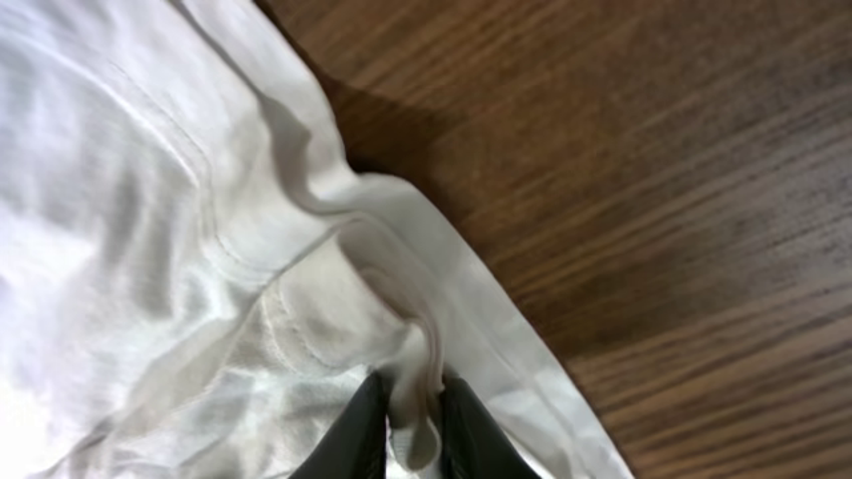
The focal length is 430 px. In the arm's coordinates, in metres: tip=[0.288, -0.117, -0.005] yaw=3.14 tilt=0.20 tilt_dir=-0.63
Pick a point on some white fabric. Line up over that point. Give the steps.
White fabric: pixel (229, 273)
Going straight down, the gripper lands at: (421, 396)
Offset right in the picture: about -0.046 m
Offset up in the picture: about 0.023 m
Picture right, in the arm's axes = (cos(yaw), sin(yaw)) = (cos(3.14), sin(3.14)) = (-1.000, 0.002)
Picture up, in the arm's axes = (-sin(yaw), cos(yaw)) = (-0.002, -1.000)
Move = offset right * picture right + offset up * picture up = -0.046 * (-1.000, 0.002) + 0.023 * (-0.002, -1.000) = (0.046, -0.023) m
New position = tip + move = (0.288, -0.117) + (0.046, -0.023) = (0.334, -0.140) m
Length of the move = sqrt(0.046^2 + (-0.023)^2) = 0.051 m
Lined up to begin with (within 0.02 m)? 0.051 >= 0.02, so no
